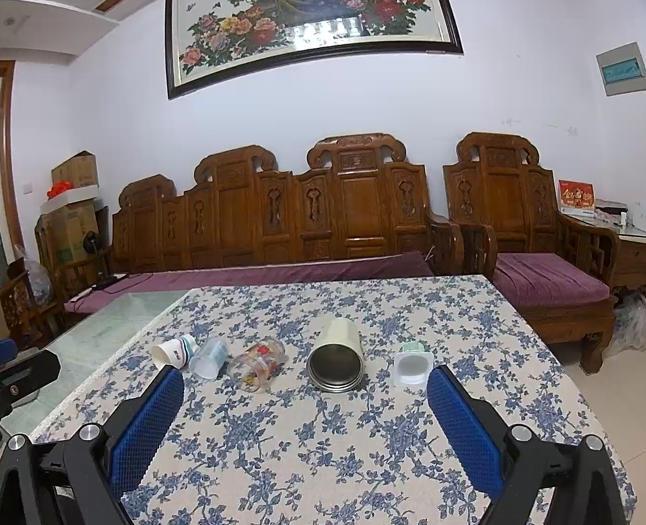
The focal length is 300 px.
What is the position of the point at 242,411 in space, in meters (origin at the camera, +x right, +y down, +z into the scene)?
(-0.126, 0.234, 0.421)

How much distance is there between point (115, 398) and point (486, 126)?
1906 millimetres

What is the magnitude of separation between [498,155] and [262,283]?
1.415m

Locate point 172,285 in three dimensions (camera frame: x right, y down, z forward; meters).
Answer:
(-0.782, 0.111, 1.429)

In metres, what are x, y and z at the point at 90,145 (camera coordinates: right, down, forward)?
(-1.831, -0.991, 1.745)

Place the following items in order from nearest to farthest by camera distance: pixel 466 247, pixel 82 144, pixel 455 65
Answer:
pixel 466 247 → pixel 455 65 → pixel 82 144

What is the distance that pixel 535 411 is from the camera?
326mm

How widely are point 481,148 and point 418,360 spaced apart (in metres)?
1.412

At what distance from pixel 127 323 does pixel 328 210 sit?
110.7 cm

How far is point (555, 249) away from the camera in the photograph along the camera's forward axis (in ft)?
4.284

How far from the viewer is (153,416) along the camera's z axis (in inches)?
3.07

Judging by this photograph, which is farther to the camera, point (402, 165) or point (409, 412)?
point (402, 165)

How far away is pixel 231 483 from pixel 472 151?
5.614 ft

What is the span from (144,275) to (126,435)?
197.0cm

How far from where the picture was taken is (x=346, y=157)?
1524 millimetres

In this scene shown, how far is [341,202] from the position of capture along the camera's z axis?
5.083ft

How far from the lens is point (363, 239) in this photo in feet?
5.032

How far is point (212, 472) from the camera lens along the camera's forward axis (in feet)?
0.988

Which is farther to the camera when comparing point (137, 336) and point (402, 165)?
point (402, 165)

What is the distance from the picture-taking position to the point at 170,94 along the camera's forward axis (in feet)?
5.131

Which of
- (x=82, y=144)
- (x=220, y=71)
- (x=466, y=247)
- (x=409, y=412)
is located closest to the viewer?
(x=409, y=412)

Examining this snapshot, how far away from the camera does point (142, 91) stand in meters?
1.579

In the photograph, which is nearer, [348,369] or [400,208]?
[348,369]
